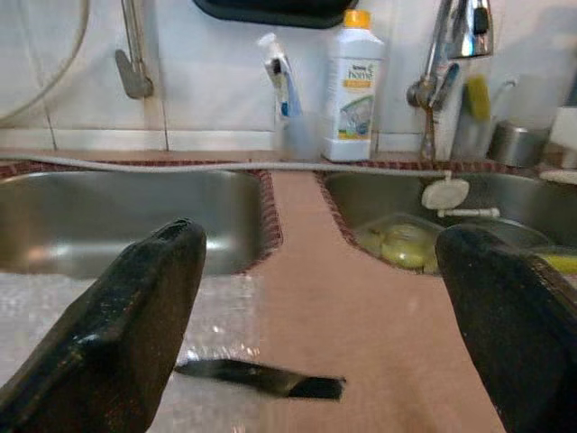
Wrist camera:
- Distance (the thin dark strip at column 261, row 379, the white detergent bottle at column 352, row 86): 0.47 m
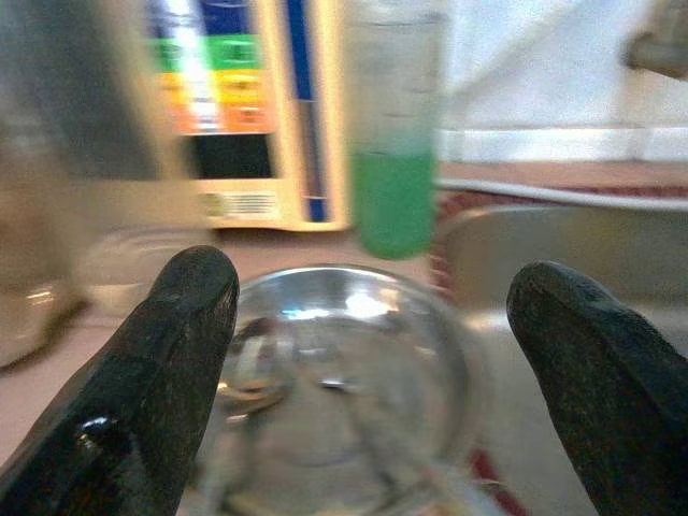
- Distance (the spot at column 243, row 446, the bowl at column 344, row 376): 0.06 m
